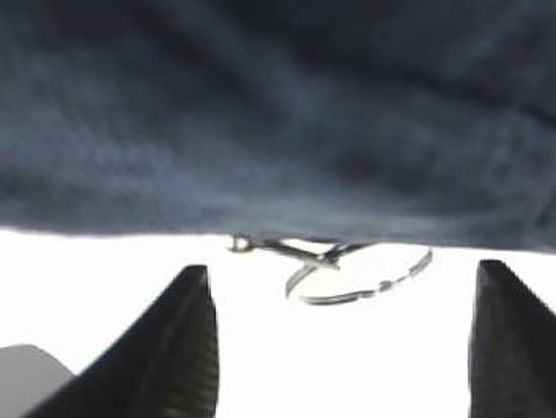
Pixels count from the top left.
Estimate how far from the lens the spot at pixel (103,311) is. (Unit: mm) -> 295mm.
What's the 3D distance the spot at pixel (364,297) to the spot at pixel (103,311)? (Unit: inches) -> 4.7in.
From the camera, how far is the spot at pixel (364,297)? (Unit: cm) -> 21.5cm.
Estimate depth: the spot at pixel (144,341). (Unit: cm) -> 9.6cm.
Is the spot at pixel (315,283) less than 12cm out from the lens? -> No.
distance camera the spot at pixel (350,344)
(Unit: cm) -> 21.8cm.
